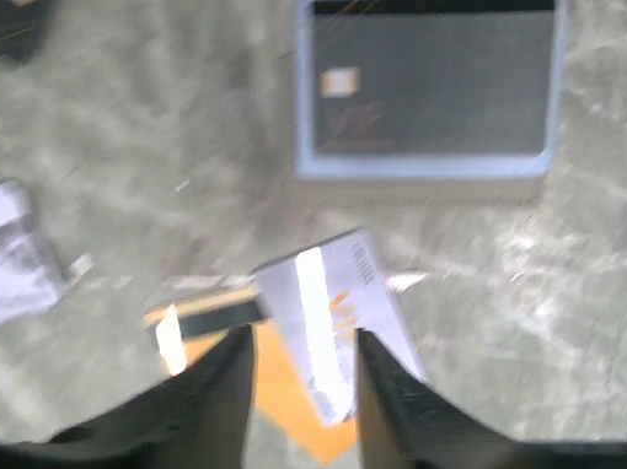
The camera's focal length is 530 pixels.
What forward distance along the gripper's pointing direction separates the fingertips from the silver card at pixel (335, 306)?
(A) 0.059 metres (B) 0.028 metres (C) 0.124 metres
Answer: (A) 0.059 metres
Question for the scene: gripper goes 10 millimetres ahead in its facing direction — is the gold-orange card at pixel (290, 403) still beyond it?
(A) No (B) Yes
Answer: (B) Yes
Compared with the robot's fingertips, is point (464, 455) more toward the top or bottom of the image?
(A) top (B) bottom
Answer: (B) bottom
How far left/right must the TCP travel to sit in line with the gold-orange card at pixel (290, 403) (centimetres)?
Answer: 1.1 centimetres to the left
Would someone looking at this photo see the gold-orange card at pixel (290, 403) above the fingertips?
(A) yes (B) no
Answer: (B) no
